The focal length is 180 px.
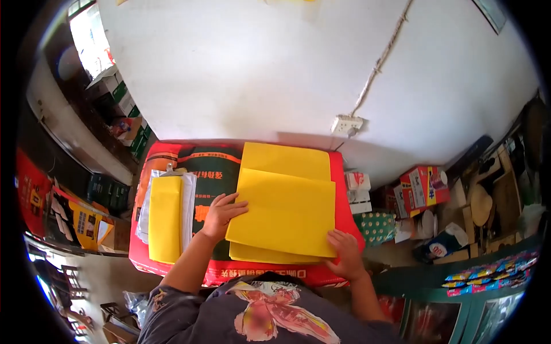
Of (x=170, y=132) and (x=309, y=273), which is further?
(x=170, y=132)

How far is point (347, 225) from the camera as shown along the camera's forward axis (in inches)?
22.80

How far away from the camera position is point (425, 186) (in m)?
1.022

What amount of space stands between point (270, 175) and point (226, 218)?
0.203 metres

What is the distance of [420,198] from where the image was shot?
3.396 ft

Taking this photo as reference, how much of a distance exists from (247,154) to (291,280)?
44.4cm

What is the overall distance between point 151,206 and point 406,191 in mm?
1626

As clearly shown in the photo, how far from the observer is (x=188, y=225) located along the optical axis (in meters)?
0.544

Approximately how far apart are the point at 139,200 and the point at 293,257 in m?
0.655

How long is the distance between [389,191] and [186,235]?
154.7 centimetres

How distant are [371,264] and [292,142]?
1.479m

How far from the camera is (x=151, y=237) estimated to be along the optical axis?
459 millimetres

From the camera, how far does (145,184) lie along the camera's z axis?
22.34 inches

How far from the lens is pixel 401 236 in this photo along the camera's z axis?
1361mm

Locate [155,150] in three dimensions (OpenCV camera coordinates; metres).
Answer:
(-0.581, -0.075, 0.631)

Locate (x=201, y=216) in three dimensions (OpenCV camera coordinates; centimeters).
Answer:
(-30.2, 17.9, 56.8)

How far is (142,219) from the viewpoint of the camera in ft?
1.633

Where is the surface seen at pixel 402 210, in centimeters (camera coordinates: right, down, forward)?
(101.2, 38.0, 125.2)

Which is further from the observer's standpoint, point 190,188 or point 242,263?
point 190,188

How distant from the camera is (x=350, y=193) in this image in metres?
0.941

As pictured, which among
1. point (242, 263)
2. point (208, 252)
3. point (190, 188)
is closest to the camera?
point (208, 252)

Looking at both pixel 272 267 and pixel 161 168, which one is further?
pixel 161 168

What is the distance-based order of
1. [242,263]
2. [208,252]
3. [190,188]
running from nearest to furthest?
[208,252] < [242,263] < [190,188]
